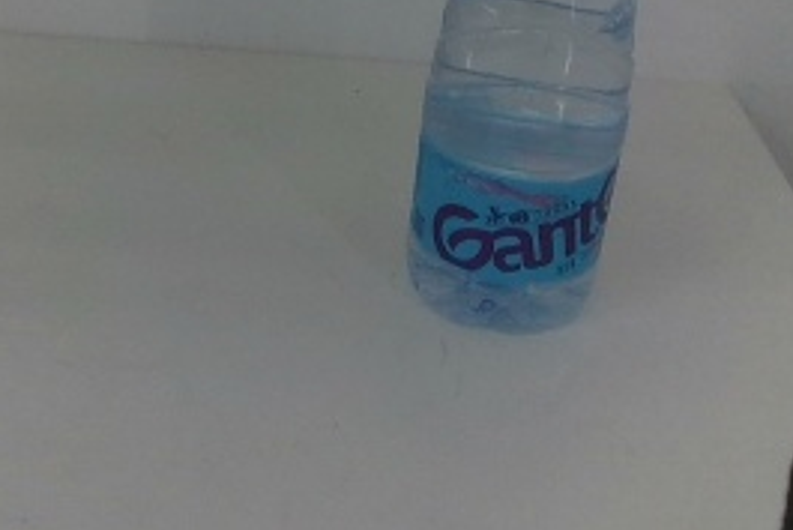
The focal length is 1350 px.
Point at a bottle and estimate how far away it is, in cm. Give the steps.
Position in the image: (525, 100)
Edges: (437, 49), (627, 87)
Apparent size = sqrt((627 - 437)**2 + (87 - 49)**2) = 194 px
Actual size ~ 5.9 cm
Distance = focal length * actual size / apparent size = 1350 * 5.9 / 194 = 41.1 cm
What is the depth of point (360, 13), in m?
0.62
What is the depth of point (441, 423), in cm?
39.9
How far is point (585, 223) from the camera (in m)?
0.43
